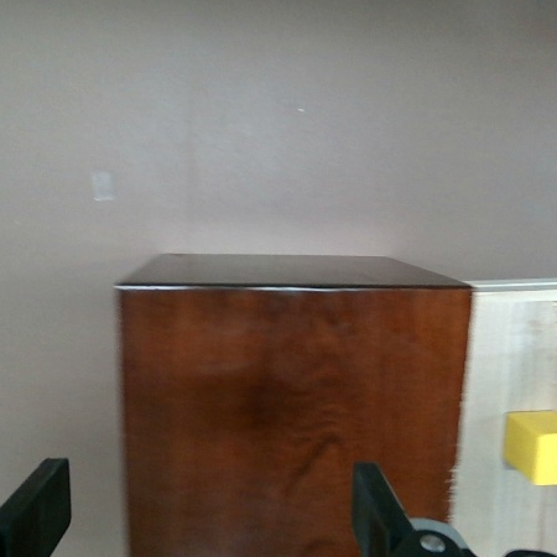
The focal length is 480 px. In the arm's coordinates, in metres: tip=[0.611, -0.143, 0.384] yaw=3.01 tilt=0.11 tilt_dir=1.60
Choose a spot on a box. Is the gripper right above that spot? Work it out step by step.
Box: at (289, 397)
Where the gripper would land: (223, 329)
Error right in the image ≈ 0.046 m
Error up in the image ≈ -0.053 m
Image right, in the arm's axes = (cos(yaw), sin(yaw)) = (cos(3.01), sin(3.01)) = (-0.991, 0.131)
Image up, in the arm's axes = (-sin(yaw), cos(yaw)) = (-0.131, -0.991)
Move = error right * image right + error up * image up = 0.046 * (-0.991, 0.131) + (-0.053) * (-0.131, -0.991) = (-0.039, 0.059) m
Target = tip + move = (0.611, -0.143) + (-0.039, 0.059) = (0.572, -0.084) m
Length of the move = sqrt((-0.039)^2 + 0.059^2) = 0.071 m
Lined up (within 0.02 m)? 0.071 >= 0.02, so no
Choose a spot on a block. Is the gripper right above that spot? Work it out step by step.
Block: at (546, 446)
Where the gripper would land: (223, 329)
Error right in the image ≈ 0.277 m
Error up in the image ≈ -0.127 m
Image right, in the arm's axes = (cos(yaw), sin(yaw)) = (cos(3.01), sin(3.01)) = (-0.991, 0.131)
Image up, in the arm's axes = (-sin(yaw), cos(yaw)) = (-0.131, -0.991)
Move = error right * image right + error up * image up = 0.277 * (-0.991, 0.131) + (-0.127) * (-0.131, -0.991) = (-0.258, 0.162) m
Target = tip + move = (0.611, -0.143) + (-0.258, 0.162) = (0.353, 0.019) m
Length of the move = sqrt((-0.258)^2 + 0.162^2) = 0.305 m
Lined up (within 0.02 m)? 0.305 >= 0.02, so no
